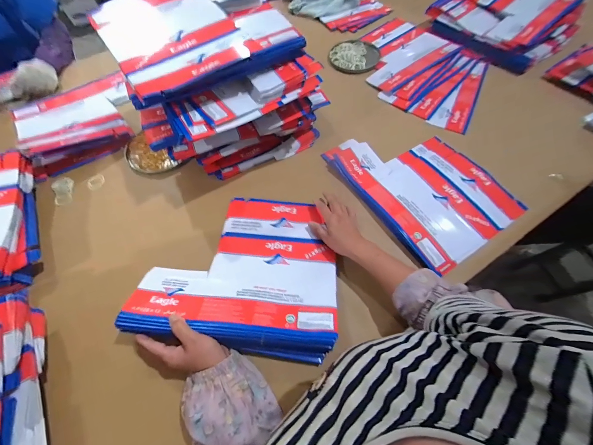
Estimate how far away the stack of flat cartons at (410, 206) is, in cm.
60.9
